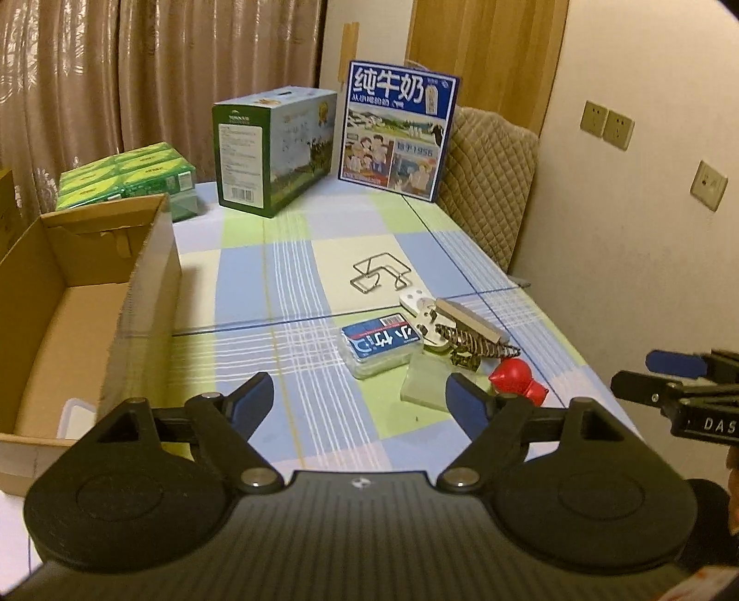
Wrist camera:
Pixel 166,406 closer than the grey flat block near 469,319? True or false?
true
Work out which of the striped toy animal near 471,346 and the blue milk carton near 397,132 is closer to the camera.
the striped toy animal
Is it the case that the open cardboard box near 83,324 is closer to the camera than the green-white carton near 273,148? True or false?
true
What's the z-distance of pixel 248,289 from the camera? Round it.
roughly 18 inches
Looking at this photo, what's the depth of pixel 177,426? Round it.
roughly 3 inches
Between the grey flat block near 469,319 and the green-white carton near 273,148, how far is it? Round it.
roughly 16 inches
At what distance from the camera does pixel 562,69 appear? Round it.
roughly 29 inches
How far back from the lens is pixel 251,86? Round it.
roughly 48 inches
